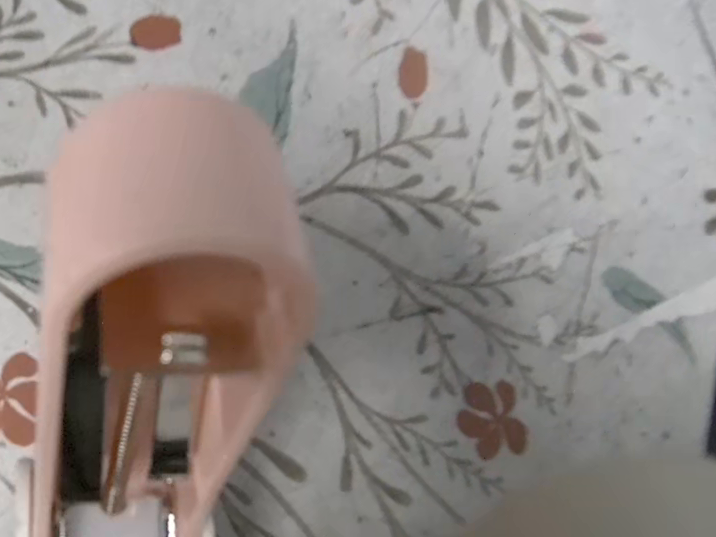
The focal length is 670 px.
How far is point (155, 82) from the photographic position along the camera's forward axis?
120 millimetres

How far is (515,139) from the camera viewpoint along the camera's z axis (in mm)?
148

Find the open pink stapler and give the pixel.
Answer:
(173, 187)

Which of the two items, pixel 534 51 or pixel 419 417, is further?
pixel 534 51

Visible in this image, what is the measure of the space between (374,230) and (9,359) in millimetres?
70

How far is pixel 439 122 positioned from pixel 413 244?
0.90 inches

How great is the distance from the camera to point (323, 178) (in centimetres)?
13.0

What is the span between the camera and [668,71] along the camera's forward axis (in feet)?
0.539

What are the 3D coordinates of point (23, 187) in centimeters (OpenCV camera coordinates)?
(-5.7, -1.4, 10.7)

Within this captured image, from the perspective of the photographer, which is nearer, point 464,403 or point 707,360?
point 464,403

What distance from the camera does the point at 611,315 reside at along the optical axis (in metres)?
0.150

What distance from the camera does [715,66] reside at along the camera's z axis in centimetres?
16.9

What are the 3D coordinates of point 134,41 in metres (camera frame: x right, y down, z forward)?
(-0.040, -0.038, 0.120)

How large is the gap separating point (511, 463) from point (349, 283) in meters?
0.044

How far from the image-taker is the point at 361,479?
0.405ft

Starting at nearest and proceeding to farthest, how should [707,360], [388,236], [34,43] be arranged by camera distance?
[34,43] < [388,236] < [707,360]

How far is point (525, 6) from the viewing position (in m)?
0.154

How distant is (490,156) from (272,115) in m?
0.043
